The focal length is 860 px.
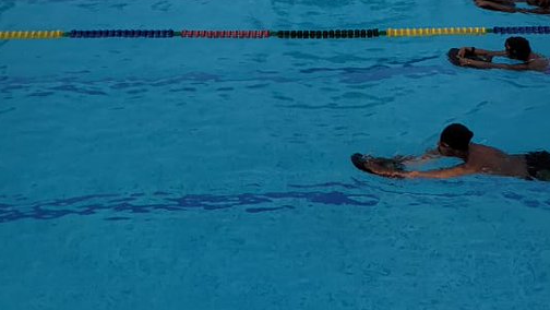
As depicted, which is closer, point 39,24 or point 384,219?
point 384,219

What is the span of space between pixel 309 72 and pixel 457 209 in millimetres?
2167

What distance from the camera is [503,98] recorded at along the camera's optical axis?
6.66 m

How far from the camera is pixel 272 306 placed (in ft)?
16.4

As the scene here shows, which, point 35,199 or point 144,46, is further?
point 144,46

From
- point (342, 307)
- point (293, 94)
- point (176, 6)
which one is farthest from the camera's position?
point (176, 6)

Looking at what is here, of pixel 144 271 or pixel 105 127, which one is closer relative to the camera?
pixel 144 271

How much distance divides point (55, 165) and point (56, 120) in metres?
0.61

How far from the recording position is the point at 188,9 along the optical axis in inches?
326

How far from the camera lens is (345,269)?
522cm

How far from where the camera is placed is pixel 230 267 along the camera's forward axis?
5296mm

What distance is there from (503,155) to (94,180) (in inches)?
112

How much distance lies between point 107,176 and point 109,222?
537 millimetres

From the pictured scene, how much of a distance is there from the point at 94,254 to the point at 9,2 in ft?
13.1

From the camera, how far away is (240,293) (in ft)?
16.7

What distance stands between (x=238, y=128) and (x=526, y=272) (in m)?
2.53

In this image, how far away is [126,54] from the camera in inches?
300

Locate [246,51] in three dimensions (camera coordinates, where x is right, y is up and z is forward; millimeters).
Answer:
(-244, 905, 7563)

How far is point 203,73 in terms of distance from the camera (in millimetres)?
7304

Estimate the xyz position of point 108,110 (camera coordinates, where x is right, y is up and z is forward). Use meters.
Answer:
(-1.29, 0.35, 6.90)

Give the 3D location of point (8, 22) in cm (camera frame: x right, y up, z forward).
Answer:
(-243, 122, 817)

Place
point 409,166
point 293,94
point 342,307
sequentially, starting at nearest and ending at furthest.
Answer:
point 342,307
point 409,166
point 293,94

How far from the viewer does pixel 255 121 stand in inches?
263
